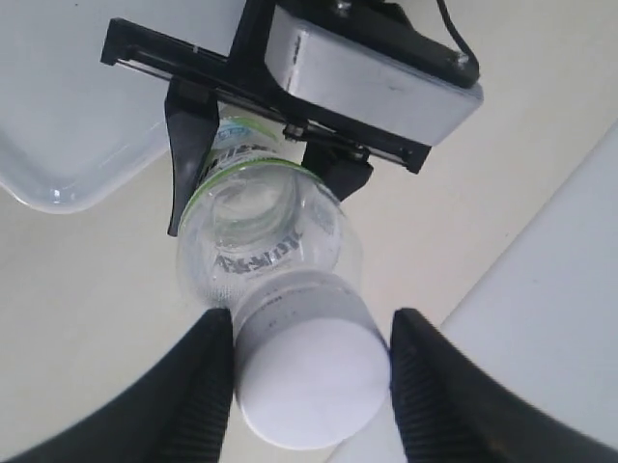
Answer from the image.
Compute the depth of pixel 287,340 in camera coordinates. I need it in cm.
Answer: About 10.0 cm
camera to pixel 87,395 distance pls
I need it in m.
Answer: About 0.354 m
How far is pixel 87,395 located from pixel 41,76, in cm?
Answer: About 22.8 cm
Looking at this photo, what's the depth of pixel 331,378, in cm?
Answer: About 8.4 cm
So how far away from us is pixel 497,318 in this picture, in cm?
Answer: About 46.4 cm
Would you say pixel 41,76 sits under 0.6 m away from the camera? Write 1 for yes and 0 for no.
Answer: 1
